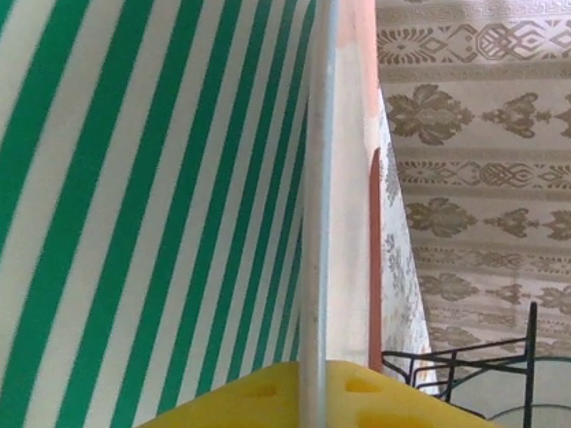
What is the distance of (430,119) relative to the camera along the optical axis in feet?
1.453

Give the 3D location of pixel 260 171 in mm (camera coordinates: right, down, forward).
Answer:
(-10, -17, 210)

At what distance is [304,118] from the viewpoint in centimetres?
24.4

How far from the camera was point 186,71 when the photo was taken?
15.9cm

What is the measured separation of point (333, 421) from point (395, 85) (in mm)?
387

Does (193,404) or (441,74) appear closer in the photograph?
(193,404)

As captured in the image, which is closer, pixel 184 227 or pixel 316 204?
pixel 316 204

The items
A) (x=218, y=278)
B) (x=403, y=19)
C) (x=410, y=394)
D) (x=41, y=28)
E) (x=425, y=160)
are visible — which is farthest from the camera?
(x=425, y=160)

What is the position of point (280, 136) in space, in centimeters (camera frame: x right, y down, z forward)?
(-0.2, -3.3, 22.3)

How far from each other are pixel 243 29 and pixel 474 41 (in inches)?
9.64

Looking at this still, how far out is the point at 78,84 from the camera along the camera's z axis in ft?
0.401

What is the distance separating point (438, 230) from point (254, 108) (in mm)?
408

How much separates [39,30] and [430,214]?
1.575ft

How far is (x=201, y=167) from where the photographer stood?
173 mm

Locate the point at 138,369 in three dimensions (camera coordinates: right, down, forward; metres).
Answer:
(-0.041, 0.044, 0.153)

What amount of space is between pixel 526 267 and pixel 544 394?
181mm

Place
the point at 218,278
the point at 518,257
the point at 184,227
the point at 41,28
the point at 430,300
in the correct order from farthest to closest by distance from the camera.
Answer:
the point at 430,300, the point at 518,257, the point at 218,278, the point at 184,227, the point at 41,28

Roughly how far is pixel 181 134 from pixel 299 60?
93mm

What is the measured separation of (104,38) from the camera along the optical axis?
0.418 feet

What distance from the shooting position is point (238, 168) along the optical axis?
194 millimetres

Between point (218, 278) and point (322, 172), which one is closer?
point (322, 172)

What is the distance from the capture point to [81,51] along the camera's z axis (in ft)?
0.399

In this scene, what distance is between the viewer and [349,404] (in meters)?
0.075
